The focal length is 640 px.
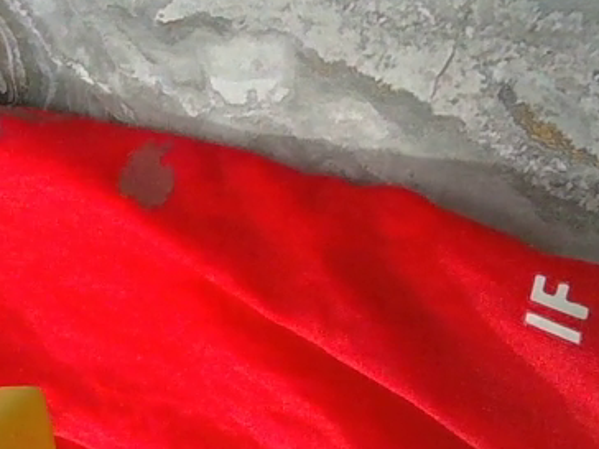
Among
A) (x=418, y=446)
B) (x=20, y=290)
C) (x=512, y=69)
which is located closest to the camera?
(x=512, y=69)

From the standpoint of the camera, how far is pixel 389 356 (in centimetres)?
11.9

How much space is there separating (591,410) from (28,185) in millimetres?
139

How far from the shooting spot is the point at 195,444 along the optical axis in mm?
173

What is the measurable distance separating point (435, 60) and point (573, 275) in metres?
0.043

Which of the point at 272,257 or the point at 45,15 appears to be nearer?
the point at 272,257

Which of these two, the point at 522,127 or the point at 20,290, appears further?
the point at 20,290

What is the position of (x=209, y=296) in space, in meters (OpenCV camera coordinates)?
(-0.020, 0.016, 0.150)

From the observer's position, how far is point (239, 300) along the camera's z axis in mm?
145

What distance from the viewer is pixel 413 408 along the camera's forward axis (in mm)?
128

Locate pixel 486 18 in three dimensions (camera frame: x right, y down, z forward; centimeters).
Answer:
(3.1, -3.4, 10.2)

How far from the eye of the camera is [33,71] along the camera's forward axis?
0.588 feet

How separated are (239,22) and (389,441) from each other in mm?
90

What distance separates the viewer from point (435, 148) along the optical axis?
117 millimetres

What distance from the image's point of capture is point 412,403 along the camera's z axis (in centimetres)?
12.8

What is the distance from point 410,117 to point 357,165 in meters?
0.016

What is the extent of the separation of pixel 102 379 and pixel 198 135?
8.1 centimetres

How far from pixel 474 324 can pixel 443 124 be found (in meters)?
0.036

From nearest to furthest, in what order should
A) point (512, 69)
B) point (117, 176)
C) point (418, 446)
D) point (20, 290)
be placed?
1. point (512, 69)
2. point (418, 446)
3. point (117, 176)
4. point (20, 290)

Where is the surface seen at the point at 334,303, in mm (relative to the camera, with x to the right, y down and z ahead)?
(7, 15, 124)

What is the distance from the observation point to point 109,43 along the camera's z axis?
15.7 centimetres

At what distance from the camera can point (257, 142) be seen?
0.465 ft

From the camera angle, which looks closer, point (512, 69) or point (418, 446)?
point (512, 69)
